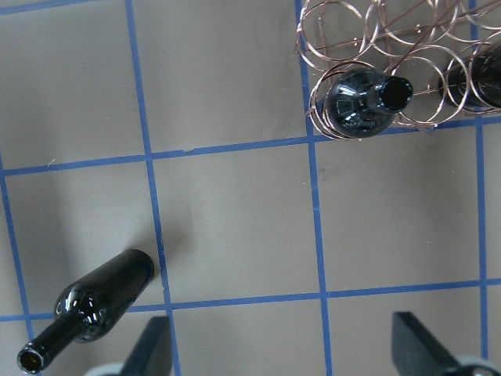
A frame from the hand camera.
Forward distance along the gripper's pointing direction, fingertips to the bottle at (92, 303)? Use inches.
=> About 9.3 in.
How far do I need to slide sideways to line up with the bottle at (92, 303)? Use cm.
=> 19.0 cm to the left, roughly.
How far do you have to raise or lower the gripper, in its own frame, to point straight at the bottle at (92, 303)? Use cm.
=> It's 9.2 cm down in the gripper's frame.
